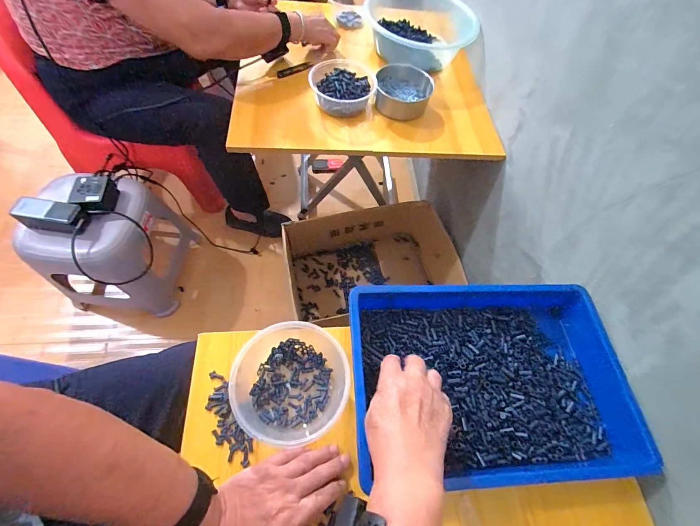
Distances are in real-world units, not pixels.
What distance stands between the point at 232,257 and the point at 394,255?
570mm

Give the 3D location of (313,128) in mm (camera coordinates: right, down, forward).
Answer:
(-87, -321, 759)

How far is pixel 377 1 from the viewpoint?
36.51 inches

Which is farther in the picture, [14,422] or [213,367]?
[213,367]

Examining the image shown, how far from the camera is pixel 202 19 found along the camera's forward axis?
681 millimetres

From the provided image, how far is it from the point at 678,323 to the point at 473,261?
495 millimetres

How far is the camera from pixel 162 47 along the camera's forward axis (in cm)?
73.6

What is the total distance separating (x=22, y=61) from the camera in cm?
77.6

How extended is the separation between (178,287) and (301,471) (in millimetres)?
848

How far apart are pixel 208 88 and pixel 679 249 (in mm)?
954

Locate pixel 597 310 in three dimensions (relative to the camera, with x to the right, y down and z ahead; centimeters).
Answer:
(37.4, 7.3, 47.8)

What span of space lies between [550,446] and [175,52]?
1045 millimetres

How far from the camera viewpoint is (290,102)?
2.498 ft

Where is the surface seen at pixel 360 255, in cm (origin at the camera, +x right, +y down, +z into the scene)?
(3.6, -2.5, 112.4)

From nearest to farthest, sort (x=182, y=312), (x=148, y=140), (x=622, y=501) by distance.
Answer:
(x=622, y=501)
(x=148, y=140)
(x=182, y=312)

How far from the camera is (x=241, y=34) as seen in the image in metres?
0.710

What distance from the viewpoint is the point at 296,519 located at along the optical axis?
13.61 inches

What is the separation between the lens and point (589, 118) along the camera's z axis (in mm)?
493

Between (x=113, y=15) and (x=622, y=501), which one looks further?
(x=113, y=15)

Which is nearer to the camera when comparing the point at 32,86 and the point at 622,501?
the point at 622,501

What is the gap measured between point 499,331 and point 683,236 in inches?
9.43

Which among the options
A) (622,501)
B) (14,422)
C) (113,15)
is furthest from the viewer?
(113,15)

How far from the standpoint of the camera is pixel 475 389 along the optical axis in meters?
0.435
